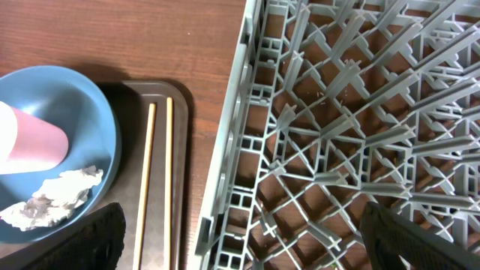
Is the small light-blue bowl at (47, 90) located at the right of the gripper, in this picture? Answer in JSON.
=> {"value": false}
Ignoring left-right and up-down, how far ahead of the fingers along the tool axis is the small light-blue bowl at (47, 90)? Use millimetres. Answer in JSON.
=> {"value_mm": 234}
